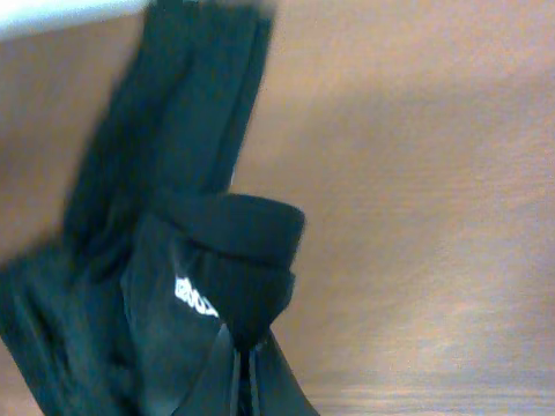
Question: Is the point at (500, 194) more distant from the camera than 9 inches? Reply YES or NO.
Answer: YES

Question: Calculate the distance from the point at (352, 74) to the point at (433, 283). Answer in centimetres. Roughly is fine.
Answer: It's about 20 centimetres.

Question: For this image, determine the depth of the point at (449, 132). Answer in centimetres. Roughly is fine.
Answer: About 33 centimetres from the camera.

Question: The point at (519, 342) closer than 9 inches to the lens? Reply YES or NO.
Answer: NO

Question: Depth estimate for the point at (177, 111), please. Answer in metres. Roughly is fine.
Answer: That's 0.39 metres.

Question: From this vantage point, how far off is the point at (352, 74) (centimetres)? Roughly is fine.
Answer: The depth is 36 centimetres.

